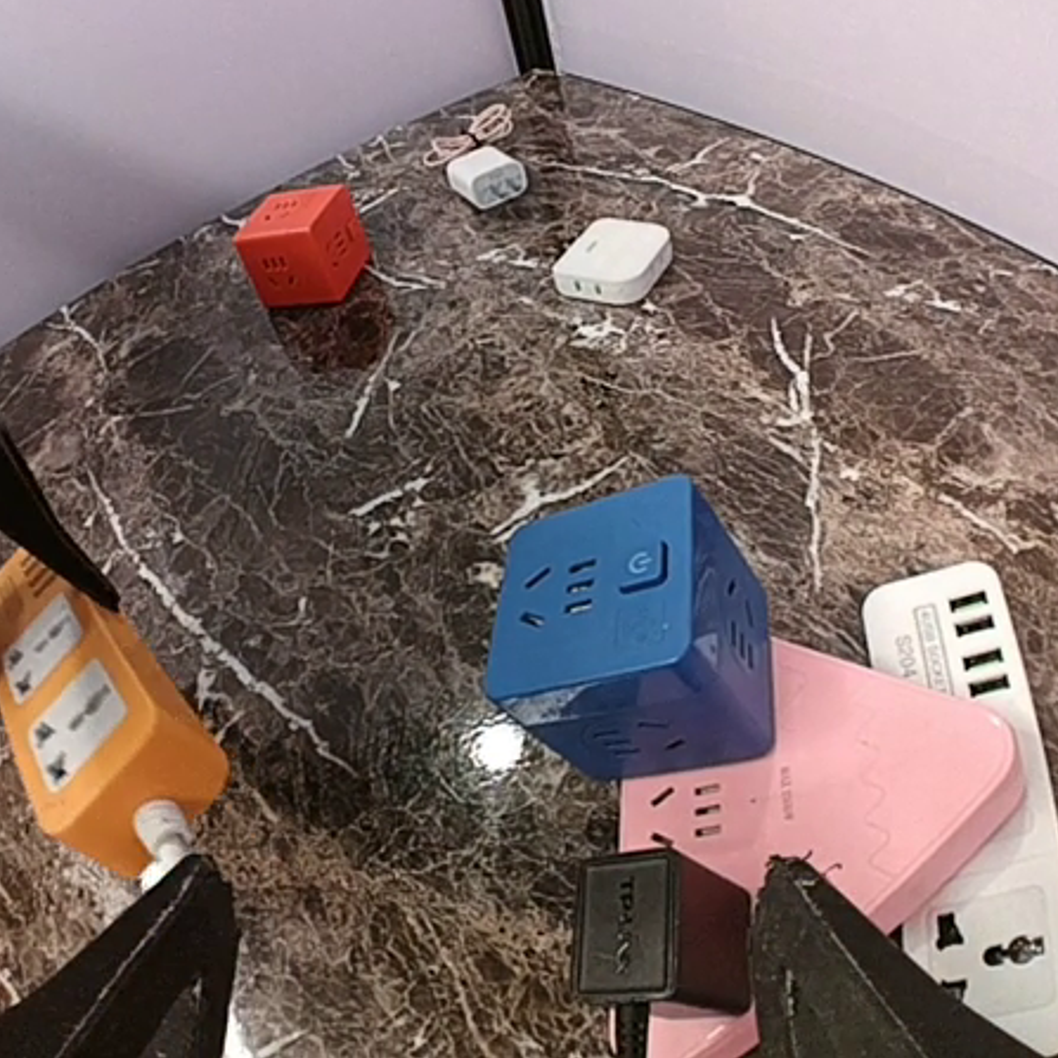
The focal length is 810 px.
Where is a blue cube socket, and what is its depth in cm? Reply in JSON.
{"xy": [633, 621], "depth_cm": 19.1}
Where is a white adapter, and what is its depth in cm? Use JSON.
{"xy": [611, 263], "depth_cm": 43.7}
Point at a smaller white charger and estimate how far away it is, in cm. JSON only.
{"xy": [488, 176], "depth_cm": 53.3}
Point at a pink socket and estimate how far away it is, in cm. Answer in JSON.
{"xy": [872, 784], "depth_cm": 18.6}
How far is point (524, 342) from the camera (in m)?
0.433
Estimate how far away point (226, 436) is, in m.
0.438
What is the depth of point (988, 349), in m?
0.355
